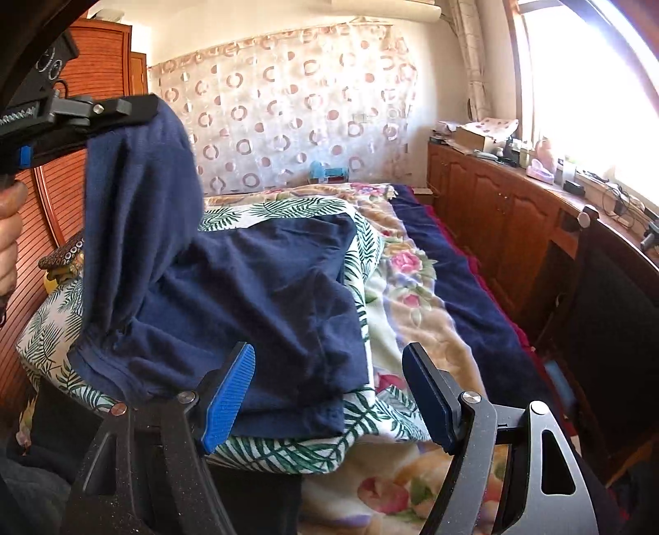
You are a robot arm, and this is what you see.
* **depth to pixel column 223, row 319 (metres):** 0.229
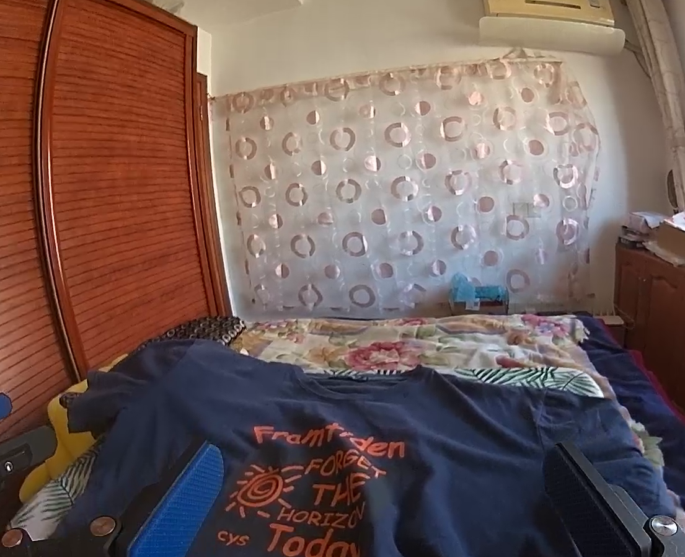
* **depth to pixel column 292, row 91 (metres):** 2.132
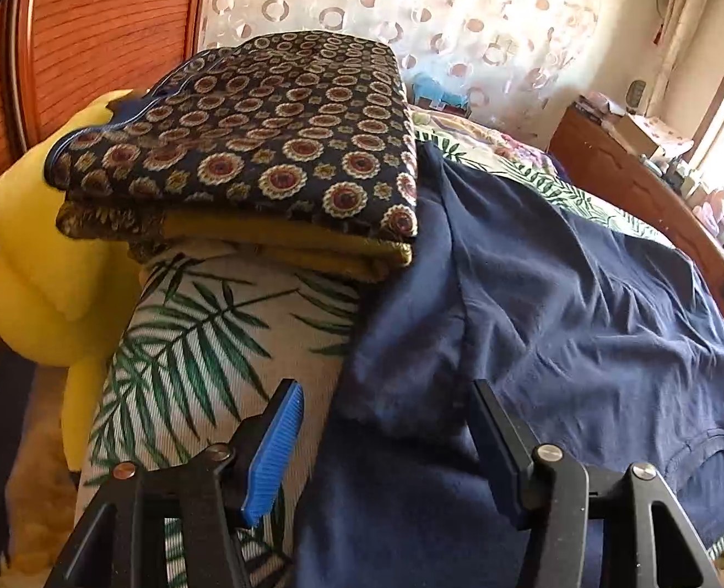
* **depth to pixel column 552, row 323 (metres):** 0.169
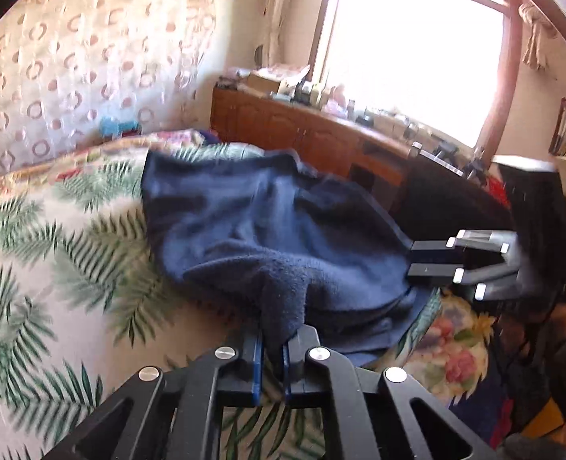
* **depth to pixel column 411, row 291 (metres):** 0.217
